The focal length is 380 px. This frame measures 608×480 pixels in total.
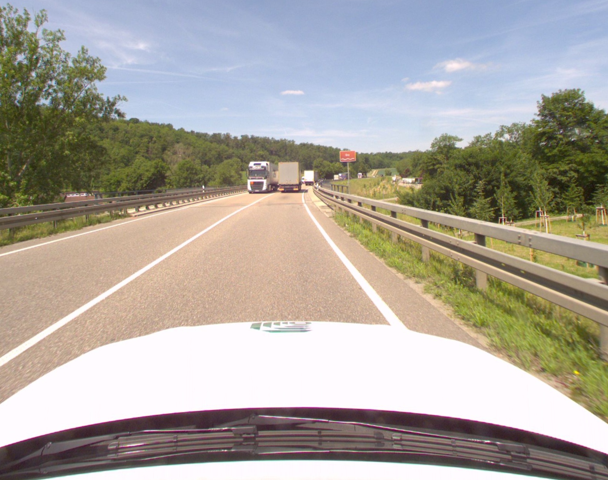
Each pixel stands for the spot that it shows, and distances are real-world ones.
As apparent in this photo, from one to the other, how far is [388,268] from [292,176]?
3967cm

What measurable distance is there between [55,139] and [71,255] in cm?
2752

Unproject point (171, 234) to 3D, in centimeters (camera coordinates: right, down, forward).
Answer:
(-389, -17, 1077)

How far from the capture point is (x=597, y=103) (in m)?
52.6

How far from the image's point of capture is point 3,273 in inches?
245

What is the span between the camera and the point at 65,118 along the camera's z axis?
28.4 meters

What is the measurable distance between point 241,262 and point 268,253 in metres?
0.89

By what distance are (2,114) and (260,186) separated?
26.8 metres

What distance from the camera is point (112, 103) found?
31.9 m

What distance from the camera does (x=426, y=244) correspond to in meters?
6.40

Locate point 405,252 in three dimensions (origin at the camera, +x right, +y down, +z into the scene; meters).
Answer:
(1.97, 0.20, 7.73)

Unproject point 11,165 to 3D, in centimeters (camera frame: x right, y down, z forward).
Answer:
(-2659, -651, 3147)

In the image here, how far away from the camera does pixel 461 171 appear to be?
157 feet

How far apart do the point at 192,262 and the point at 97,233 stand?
18.9ft

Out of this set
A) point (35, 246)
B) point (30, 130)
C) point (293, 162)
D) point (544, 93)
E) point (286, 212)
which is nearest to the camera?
point (35, 246)

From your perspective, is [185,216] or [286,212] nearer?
[185,216]

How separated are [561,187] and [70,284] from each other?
62.4 m

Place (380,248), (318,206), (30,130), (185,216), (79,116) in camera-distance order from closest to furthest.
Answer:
(380,248) → (185,216) → (318,206) → (30,130) → (79,116)

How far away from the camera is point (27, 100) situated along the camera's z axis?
2903 cm

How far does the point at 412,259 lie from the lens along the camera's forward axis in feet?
23.3

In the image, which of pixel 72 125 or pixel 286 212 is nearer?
pixel 286 212

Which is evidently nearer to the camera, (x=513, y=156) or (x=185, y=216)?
(x=185, y=216)

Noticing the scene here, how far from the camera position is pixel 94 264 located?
6.93 meters
